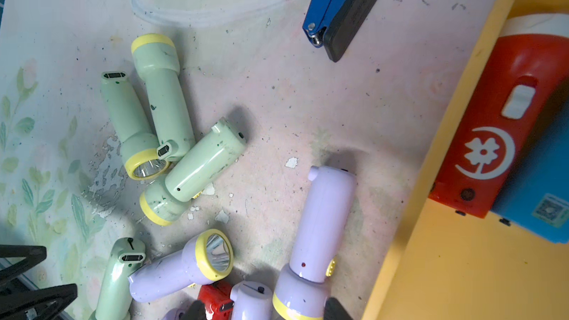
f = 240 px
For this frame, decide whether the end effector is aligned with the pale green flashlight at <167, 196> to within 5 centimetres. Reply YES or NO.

NO

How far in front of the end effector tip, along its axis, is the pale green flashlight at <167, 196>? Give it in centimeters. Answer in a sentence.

Depth-wise, along the approach, the pale green flashlight at <167, 196> lies in front of the fingers by 14.0 centimetres.

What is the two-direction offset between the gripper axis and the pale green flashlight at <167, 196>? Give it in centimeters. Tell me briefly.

The gripper should go 9.3 centimetres left and 3.9 centimetres down.

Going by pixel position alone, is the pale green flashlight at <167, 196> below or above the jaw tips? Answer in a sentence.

The pale green flashlight at <167, 196> appears above the jaw tips in the image.

